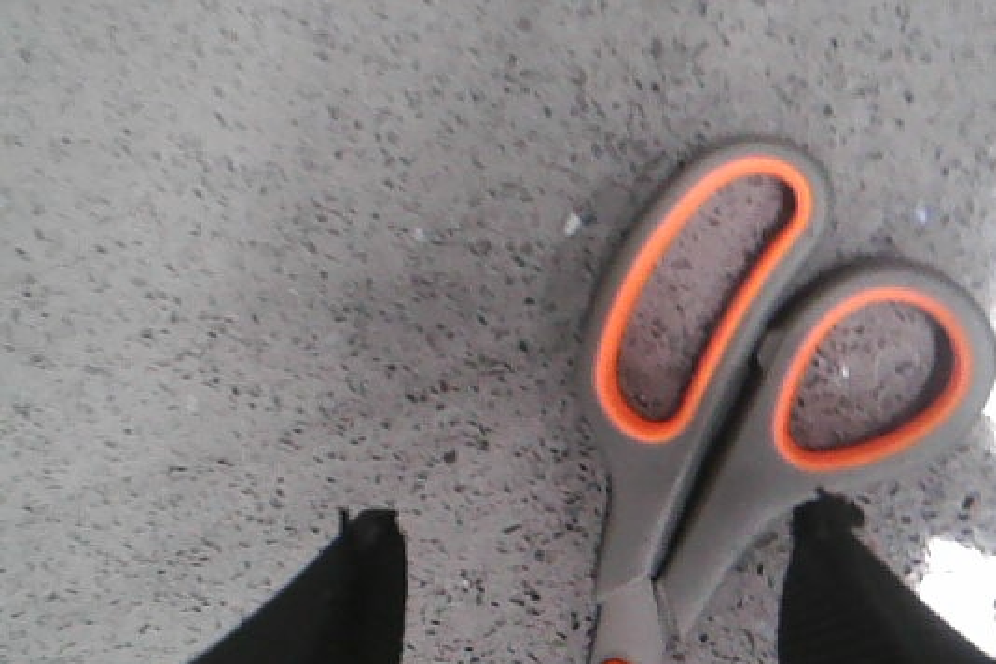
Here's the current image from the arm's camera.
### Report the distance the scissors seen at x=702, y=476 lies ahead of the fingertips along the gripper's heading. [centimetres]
7.9 cm

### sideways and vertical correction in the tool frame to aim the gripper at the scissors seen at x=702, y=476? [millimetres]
right by 24 mm, down by 31 mm

